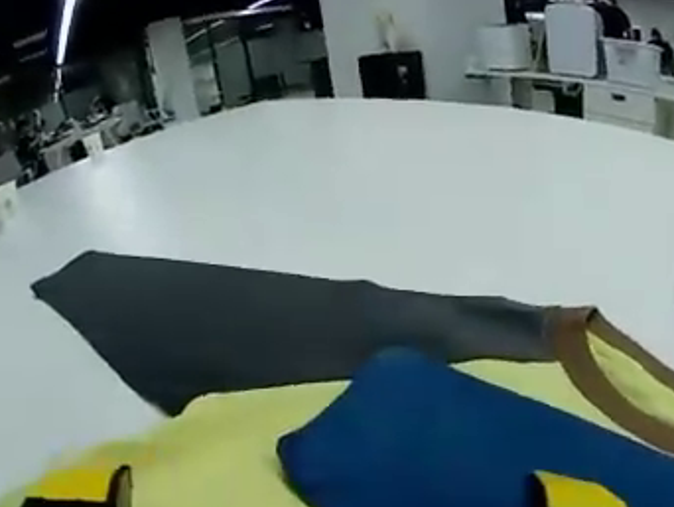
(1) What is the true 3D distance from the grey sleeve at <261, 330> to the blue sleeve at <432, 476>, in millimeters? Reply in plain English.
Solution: Around 137 millimeters, point to point.
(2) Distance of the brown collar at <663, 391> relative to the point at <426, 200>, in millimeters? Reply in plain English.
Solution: About 286 millimeters apart.
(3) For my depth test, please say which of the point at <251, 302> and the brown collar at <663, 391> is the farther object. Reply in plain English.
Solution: The point at <251, 302> is more distant.
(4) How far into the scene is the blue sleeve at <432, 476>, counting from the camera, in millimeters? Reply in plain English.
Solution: 135 millimeters from the camera.
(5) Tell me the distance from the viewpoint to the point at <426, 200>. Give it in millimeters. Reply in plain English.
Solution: Looks like 398 millimeters.
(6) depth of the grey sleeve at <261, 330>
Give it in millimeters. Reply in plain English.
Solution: Approximately 239 millimeters.
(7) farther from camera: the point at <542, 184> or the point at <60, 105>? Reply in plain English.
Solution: Farther: the point at <60, 105>
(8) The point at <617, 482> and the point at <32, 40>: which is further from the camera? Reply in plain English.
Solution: I'd go with the point at <32, 40>.
